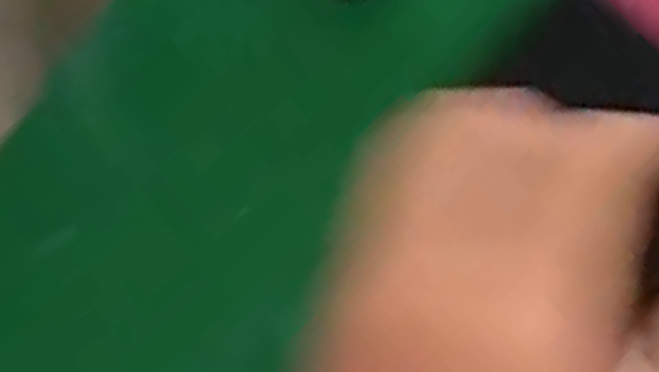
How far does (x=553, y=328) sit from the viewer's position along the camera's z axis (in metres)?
0.220

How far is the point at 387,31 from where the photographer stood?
1.446 ft

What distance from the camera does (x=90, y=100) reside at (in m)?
0.395

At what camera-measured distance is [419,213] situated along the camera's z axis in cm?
23.2

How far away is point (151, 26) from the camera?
0.424m

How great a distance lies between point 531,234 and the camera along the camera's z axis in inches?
8.87

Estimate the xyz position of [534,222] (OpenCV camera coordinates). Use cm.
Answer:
(4.0, 0.7, 22.6)

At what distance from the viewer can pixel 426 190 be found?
23.3cm

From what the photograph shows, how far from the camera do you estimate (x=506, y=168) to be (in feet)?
0.766

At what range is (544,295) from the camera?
0.222 metres
